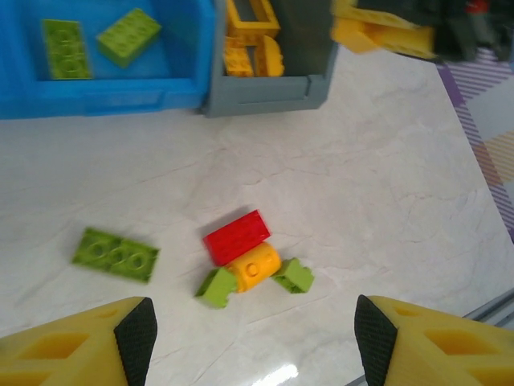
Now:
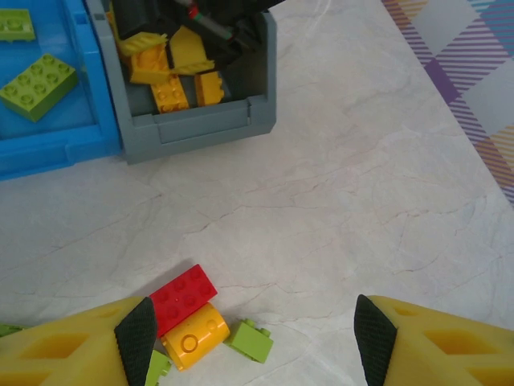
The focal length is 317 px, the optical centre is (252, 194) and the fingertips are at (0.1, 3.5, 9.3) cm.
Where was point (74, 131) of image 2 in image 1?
[173, 81]
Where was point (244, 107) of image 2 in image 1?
[305, 83]
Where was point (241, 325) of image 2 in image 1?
[291, 261]
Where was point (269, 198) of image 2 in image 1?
[309, 165]
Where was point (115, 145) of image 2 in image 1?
[200, 98]
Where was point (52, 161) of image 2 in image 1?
[146, 104]
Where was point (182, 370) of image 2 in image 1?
[240, 292]
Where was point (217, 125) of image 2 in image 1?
[282, 94]
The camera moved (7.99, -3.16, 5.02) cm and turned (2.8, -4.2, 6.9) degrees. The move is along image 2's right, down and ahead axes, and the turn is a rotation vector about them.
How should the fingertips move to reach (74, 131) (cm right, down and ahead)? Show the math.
Same point in image 1: (173, 81)
Lens distortion: small
Corrected for the turn = (173, 81) rotated by (-2.8, 4.2, -6.9) degrees = (187, 108)
Parallax in x = 187 - 74 = 113 px
Pixels from centre = 187 - 252 = -65 px
Depth = (focal length * move right - pixels from centre * move ahead) / parallax = (317 * 7.99 - (-65) * 5.02) / 113 = (2532.83 - (-326.3)) / 113 = 2859.13 / 113 = 25.3 cm
Right of the camera ~ -14.4 cm
Down from the camera ~ -5.1 cm
From the fingertips = (right, down, depth) - fingertips = (-14.4, -5.1, 25.3) - (0.1, 3.5, 9.3) = (-14.5, -8.6, 16.0) cm
Would closing now pinch that exact spot? no
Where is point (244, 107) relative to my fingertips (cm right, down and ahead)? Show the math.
Same point in image 1: (305, 83)
Lens distortion: small
Corrected for the turn = (305, 83) rotated by (-2.8, 4.2, -6.9) degrees = (315, 92)
Parallax in x = 315 - 244 = 71 px
Pixels from centre = 315 - 252 = 63 px
Depth = (focal length * move right - pixels from centre * move ahead) / parallax = (317 * 7.99 - 63 * 5.02) / 71 = (2532.83 - 316.26) / 71 = 2216.57 / 71 = 31.2 cm
Right of the camera = (x - centre x) * depth / focal length = (244 - 252) * 31.2 / 317 = -0.8 cm
Down from the camera = (y - centre y) * depth / focal length = (107 - 194) * 31.2 / 317 = -8.6 cm
From the fingertips = (right, down, depth) - fingertips = (-0.8, -8.6, 31.2) - (0.1, 3.5, 9.3) = (-0.9, -12.1, 21.9) cm
Would closing now pinch that exact spot? no
